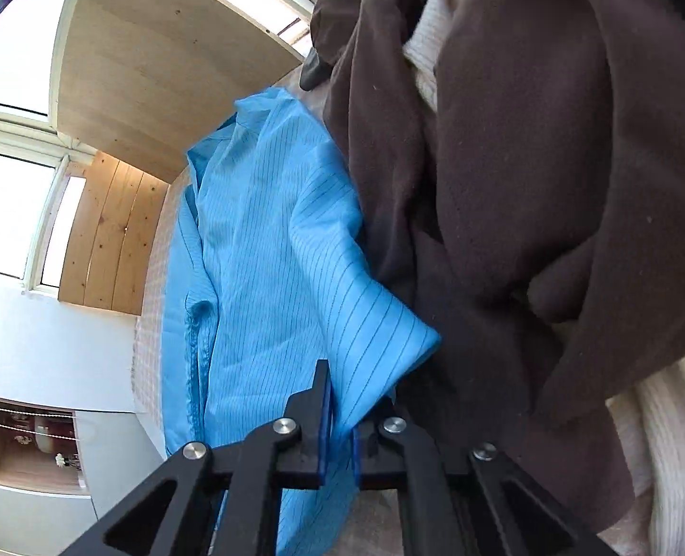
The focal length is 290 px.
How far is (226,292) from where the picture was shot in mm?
284

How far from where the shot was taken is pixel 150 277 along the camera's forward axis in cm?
65.4

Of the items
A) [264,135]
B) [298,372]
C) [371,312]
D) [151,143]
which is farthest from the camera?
[151,143]

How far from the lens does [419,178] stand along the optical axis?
0.403ft

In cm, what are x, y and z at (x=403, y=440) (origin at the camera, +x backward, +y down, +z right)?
(-6.8, 4.3, 1.6)

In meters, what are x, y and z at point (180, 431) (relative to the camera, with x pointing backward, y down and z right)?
(-0.333, 0.219, -0.235)

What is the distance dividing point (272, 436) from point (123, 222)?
86.0 centimetres

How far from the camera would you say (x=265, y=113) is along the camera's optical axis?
0.296 meters

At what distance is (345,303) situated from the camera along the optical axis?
11.1cm

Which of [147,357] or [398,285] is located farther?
[147,357]

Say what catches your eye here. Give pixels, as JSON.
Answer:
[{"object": "brown garment", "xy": [529, 213]}]

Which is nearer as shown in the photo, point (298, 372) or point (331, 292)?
point (331, 292)

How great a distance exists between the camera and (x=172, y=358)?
37.4 centimetres

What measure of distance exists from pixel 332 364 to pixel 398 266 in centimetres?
5.8

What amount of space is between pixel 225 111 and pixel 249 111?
0.724 feet

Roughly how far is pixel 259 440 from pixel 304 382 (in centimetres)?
13.5

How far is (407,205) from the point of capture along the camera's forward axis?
12.9 cm

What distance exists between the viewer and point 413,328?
9.7 cm
